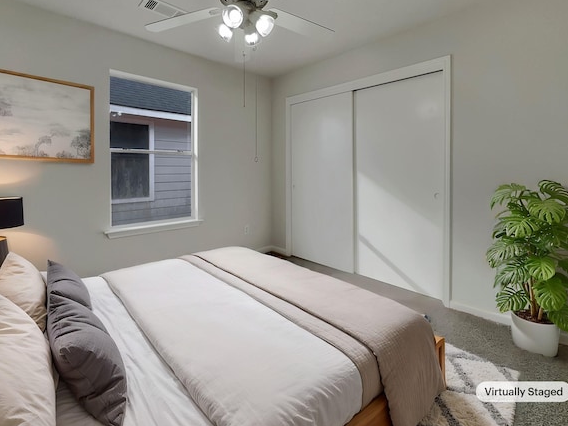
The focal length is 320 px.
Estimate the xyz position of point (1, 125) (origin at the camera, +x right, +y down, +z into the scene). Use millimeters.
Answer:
(-2237, -692, 2445)

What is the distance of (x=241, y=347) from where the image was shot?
1.24m

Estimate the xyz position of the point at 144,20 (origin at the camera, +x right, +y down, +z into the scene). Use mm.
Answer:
(-1256, -1727, 2846)

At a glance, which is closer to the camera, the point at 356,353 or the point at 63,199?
the point at 356,353

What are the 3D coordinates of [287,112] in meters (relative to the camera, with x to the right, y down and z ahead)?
(0.04, -1.37, 4.38)

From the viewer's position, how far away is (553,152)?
238 centimetres

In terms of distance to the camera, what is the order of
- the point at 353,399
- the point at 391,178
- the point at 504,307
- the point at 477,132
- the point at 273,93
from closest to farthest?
the point at 353,399 → the point at 504,307 → the point at 477,132 → the point at 391,178 → the point at 273,93

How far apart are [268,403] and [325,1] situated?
2812 millimetres

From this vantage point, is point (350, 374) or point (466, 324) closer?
point (350, 374)

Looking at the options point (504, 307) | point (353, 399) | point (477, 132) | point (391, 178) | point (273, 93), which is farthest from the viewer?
point (273, 93)

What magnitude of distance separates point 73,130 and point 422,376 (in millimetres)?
3241

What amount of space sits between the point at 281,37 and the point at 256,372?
3.17 metres

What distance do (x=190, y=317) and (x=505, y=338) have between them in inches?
90.1

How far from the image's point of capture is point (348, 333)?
54.3 inches

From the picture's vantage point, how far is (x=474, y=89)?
274 centimetres

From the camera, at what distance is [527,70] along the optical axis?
2474 mm

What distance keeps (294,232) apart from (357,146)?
149cm

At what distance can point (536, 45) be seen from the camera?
2432mm

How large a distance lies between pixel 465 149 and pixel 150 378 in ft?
9.41

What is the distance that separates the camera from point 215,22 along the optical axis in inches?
113

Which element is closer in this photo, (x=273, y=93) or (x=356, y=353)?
(x=356, y=353)

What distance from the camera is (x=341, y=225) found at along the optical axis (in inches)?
153

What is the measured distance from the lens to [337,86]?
12.3ft
